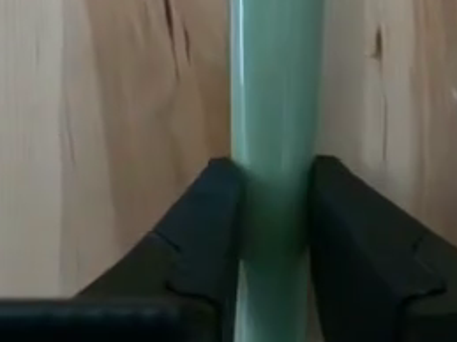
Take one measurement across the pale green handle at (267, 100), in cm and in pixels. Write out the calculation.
Real span ≈ 1.4 cm
Edges: (232, 100), (316, 100)
Apparent span = 316 − 232 = 84 px
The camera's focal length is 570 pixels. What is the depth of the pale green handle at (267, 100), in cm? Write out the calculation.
Distance = focal length × real span / apparent span = 570 × 1.4 / 84 = 9.5 cm
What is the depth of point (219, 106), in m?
0.100
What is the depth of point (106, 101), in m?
0.101
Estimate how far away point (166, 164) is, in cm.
10.0
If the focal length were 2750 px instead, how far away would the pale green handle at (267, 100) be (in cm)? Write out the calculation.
Distance = focal length × real span / apparent span = 2750 × 1.4 / 84 = 45.8 cm
